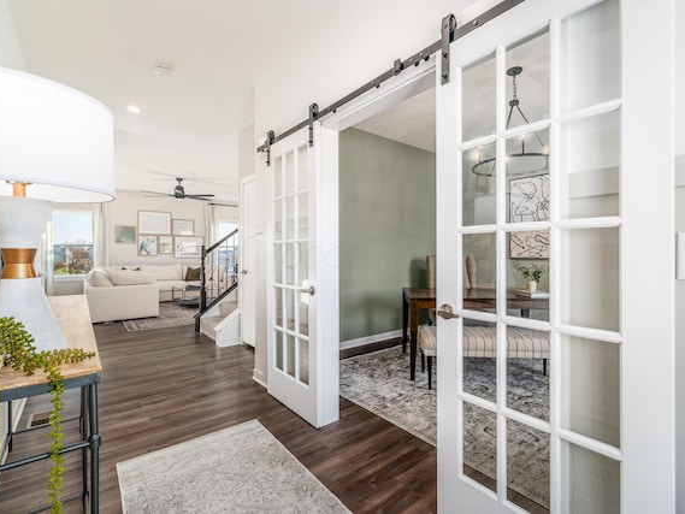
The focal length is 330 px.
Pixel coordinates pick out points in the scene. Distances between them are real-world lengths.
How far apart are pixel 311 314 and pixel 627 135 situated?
1859 mm

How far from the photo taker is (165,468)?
1.84 meters

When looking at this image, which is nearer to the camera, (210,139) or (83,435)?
(83,435)

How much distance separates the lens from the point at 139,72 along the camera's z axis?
114 inches

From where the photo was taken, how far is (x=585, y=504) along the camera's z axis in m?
1.03

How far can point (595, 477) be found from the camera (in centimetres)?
100

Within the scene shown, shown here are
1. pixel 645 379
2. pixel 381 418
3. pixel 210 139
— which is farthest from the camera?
pixel 210 139

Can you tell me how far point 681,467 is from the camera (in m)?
0.87

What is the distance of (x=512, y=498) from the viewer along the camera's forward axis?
46.8 inches

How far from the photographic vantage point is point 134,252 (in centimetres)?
847

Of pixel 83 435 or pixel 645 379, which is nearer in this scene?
pixel 645 379

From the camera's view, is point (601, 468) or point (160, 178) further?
point (160, 178)

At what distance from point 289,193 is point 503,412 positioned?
1.95 meters

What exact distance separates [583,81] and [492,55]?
1.19 ft

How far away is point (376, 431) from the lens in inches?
85.5

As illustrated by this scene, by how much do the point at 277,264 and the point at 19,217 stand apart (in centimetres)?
169

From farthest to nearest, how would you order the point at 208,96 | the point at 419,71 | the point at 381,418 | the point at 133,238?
the point at 133,238 → the point at 208,96 → the point at 381,418 → the point at 419,71

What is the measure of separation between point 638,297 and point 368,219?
3.38 metres

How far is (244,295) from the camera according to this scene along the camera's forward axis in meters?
4.28

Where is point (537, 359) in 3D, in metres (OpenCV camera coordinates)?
(0.70, 0.37, 1.14)

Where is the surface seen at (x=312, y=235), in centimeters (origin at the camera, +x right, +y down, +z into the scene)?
(-20, -15, 224)

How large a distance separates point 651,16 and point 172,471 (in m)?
2.70

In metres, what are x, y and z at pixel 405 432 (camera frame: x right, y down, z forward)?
(0.42, 1.15, 2.14)
